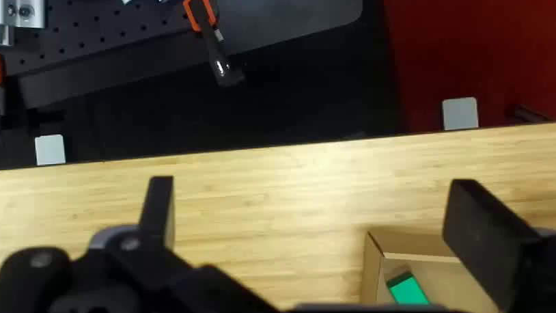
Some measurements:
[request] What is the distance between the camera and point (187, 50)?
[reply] That's 22.9in.
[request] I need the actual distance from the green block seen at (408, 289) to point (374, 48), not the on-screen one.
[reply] It comes to 35.5in.
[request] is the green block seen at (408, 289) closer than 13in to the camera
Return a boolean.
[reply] false
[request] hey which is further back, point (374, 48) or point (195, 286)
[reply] It's point (374, 48).
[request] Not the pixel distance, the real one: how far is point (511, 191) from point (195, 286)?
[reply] Roughly 21.1in.
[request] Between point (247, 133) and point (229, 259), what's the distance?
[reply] Around 32.3in, point to point.
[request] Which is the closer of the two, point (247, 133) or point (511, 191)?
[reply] Point (511, 191) is the nearer one.
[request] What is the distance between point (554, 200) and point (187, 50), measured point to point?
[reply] Looks like 16.9in.
